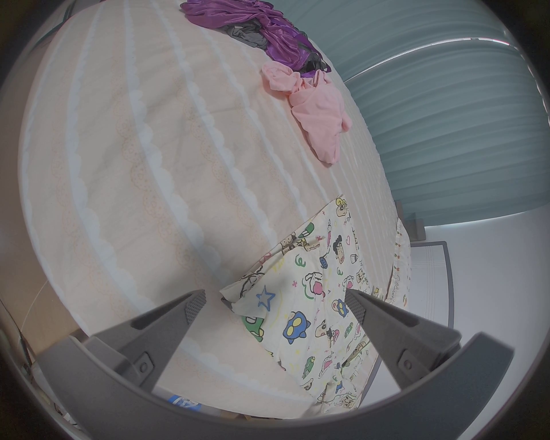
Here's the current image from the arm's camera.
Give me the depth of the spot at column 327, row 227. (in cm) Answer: about 26.3 centimetres
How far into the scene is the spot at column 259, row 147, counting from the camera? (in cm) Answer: about 20.1 centimetres
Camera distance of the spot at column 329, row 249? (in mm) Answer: about 273 millimetres
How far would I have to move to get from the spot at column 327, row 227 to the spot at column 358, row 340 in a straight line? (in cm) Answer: about 39.5 centimetres
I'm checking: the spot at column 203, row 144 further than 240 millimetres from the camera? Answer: no
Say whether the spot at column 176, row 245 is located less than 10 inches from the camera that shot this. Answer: yes
